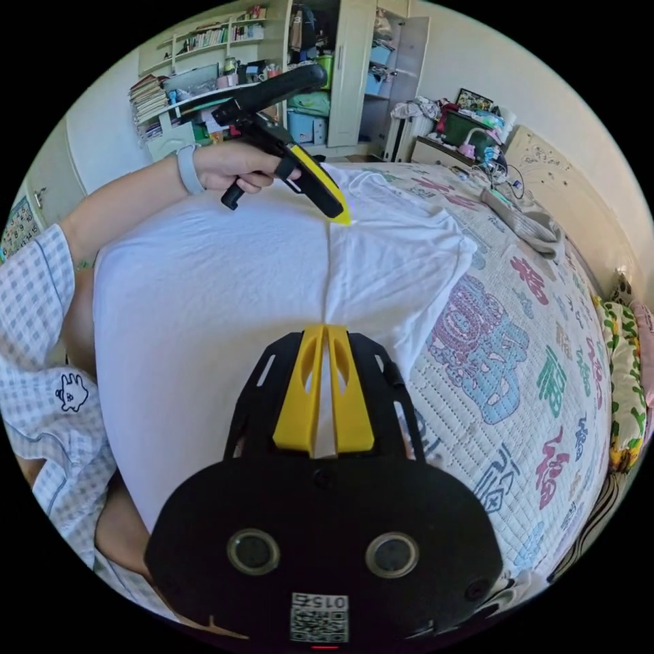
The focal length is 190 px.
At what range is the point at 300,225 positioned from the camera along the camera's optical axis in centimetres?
27.6

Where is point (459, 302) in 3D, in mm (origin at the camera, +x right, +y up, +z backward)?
(182, 40, -223)

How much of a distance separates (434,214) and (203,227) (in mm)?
449

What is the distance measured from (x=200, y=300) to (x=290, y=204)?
23.8cm

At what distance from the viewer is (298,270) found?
23.3cm

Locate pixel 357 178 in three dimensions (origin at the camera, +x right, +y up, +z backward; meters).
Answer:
(0.073, 0.372, -0.373)

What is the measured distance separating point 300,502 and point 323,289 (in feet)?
0.681

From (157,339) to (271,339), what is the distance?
151 mm

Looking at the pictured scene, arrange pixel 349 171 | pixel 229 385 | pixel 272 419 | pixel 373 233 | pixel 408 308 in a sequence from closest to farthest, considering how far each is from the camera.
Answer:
pixel 272 419, pixel 229 385, pixel 408 308, pixel 373 233, pixel 349 171

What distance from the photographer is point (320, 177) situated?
0.644ft

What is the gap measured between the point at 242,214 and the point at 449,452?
451 millimetres

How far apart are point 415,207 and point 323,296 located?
319 millimetres

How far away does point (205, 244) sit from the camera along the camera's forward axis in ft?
0.811

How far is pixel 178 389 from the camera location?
16.0cm

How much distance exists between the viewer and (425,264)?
9.85 inches

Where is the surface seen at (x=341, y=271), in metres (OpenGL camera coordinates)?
(0.019, 0.076, -0.235)

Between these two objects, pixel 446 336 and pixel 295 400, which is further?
pixel 446 336

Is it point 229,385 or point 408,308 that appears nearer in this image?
point 229,385

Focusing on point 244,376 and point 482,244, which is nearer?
point 244,376

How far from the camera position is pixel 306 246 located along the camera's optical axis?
0.833 ft

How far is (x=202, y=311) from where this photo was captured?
0.200 m

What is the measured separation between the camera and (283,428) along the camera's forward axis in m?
0.062

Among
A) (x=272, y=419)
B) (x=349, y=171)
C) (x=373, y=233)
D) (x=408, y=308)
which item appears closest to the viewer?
(x=272, y=419)
